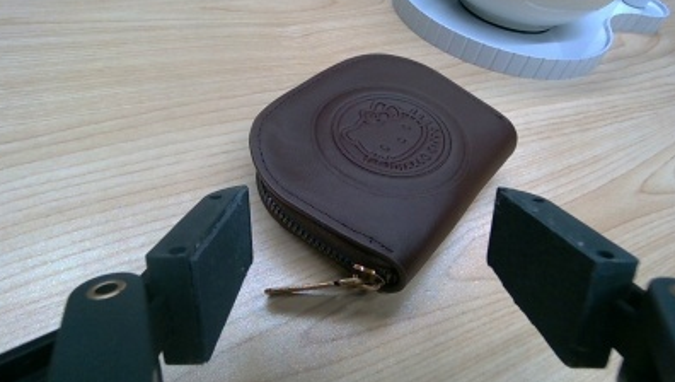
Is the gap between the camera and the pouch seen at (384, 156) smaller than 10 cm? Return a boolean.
false

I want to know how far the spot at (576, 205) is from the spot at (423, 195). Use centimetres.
9.6 cm

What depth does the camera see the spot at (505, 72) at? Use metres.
0.247 m

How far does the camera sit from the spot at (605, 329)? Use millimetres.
68 mm

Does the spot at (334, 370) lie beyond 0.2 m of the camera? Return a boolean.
false

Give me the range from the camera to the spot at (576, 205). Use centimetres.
17.9 cm

